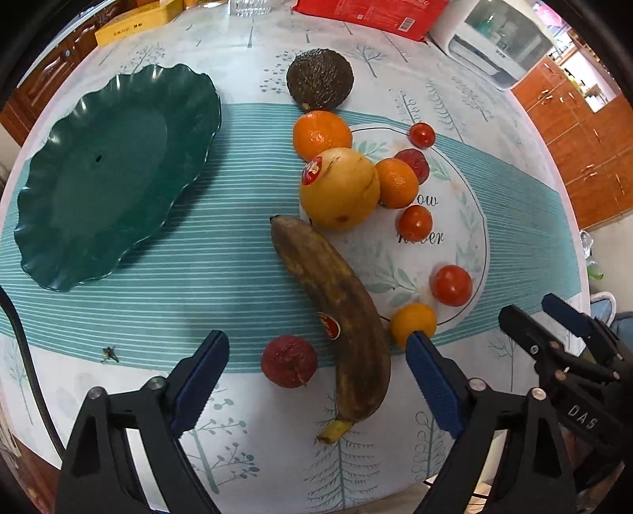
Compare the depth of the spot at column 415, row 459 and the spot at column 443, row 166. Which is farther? the spot at column 443, row 166
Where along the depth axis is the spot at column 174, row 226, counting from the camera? 6.0 inches
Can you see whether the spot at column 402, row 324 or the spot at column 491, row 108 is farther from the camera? the spot at column 491, row 108
